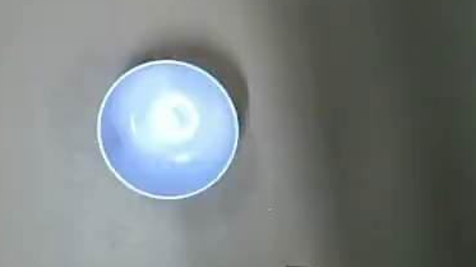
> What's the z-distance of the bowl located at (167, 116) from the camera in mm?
510 millimeters
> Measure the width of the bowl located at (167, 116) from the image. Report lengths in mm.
136 millimeters
